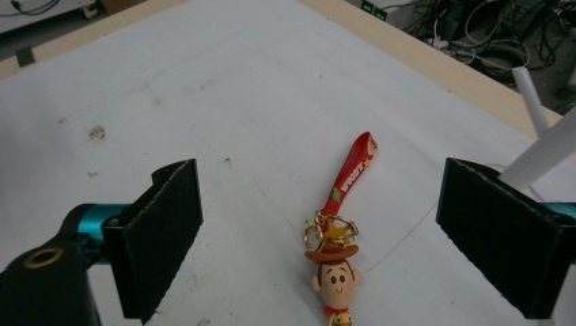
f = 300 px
point column 133, row 127 z-depth: 13 inches
3D dist point column 60, row 63 to point column 385, row 193: 18 inches
depth at point column 385, row 193: 11 inches
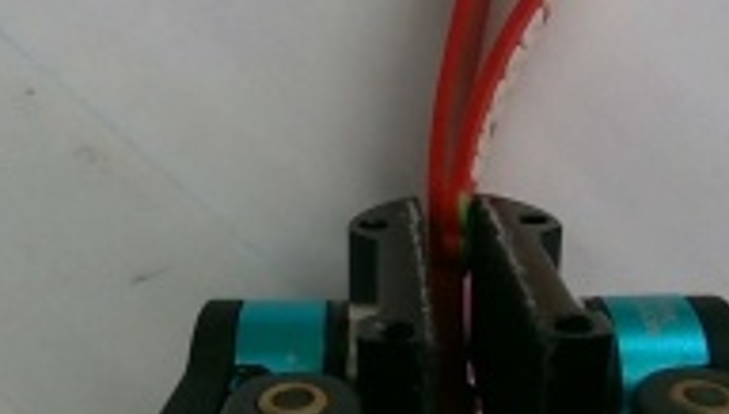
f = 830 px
point column 313, row 36 z-depth: 5 inches
3D dist point column 20, row 305 to point column 313, row 36: 2 inches
depth at point column 294, row 20: 5 inches
